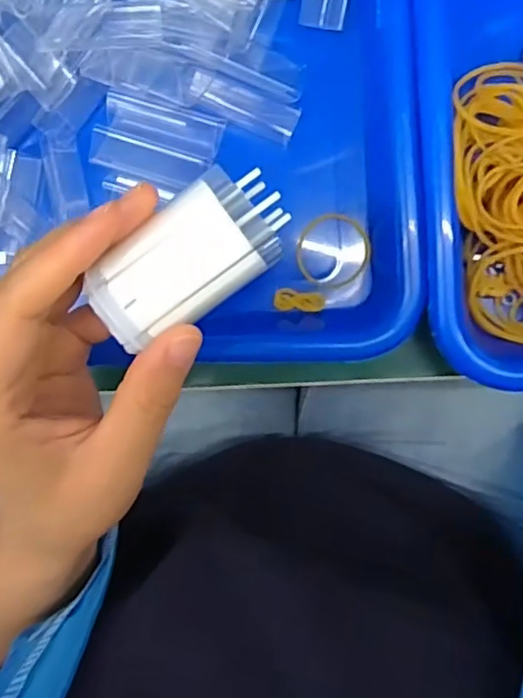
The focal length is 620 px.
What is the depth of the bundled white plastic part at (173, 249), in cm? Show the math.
Edge pixels: (107, 330), (278, 191)
True span ≈ 7.3 cm
Span in pixels = √((278 − 107)² + (330 − 191)²) = 220 px
Depth = focal length × true span ÷ span in pixels = 620 × 7.3 ÷ 220 = 20.6 cm
